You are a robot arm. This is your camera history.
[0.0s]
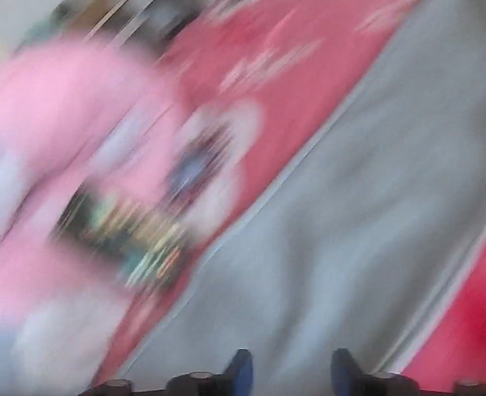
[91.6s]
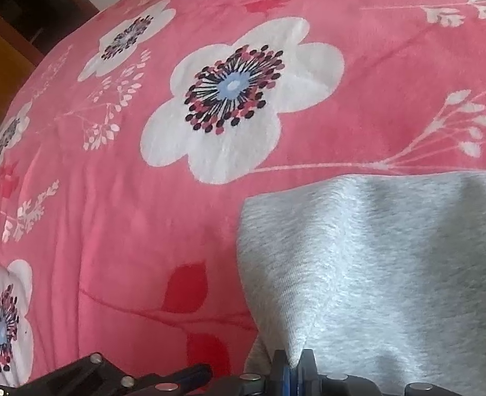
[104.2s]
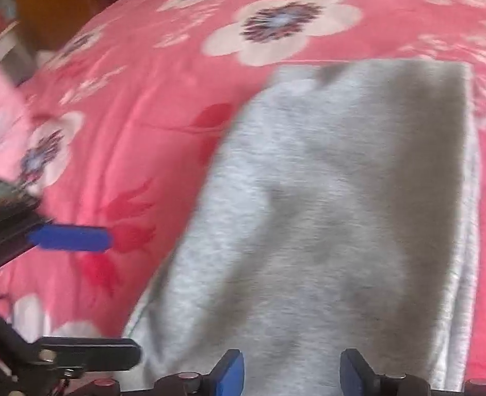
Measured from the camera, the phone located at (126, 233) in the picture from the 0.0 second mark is 0.42 m away.
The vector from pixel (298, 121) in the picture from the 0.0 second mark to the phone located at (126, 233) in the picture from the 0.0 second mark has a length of 0.22 m.
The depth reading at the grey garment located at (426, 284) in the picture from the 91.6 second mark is 0.19 m.
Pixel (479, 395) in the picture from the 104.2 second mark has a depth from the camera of 0.07 m.
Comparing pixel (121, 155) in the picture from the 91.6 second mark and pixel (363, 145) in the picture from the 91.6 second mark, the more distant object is pixel (121, 155) in the picture from the 91.6 second mark.
